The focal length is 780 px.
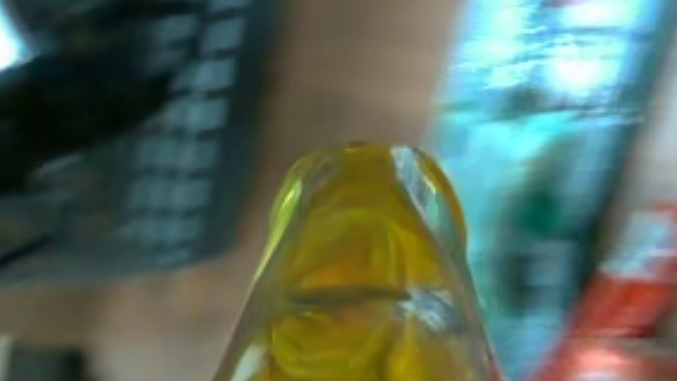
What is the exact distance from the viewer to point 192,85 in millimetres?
675

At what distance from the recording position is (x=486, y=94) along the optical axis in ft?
1.51

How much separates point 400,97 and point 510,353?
0.20m

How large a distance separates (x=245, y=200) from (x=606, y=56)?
0.40 meters

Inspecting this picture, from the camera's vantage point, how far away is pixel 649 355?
0.33 meters

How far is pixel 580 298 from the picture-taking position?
15.50 inches

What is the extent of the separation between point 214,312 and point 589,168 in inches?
17.92

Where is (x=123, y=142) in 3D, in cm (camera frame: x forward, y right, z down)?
(65.2, -18.0, -4.0)

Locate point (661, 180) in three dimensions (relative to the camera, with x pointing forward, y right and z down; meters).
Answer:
(0.374, 0.156, -0.004)

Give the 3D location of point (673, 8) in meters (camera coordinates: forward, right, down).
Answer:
(0.379, 0.163, -0.088)

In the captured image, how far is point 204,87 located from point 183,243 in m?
0.14

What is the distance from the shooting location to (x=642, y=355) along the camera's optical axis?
32.5 centimetres

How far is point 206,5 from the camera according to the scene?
665 mm

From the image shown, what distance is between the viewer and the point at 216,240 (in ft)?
2.42

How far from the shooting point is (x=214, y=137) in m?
0.70

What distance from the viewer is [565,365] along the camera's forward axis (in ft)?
1.26
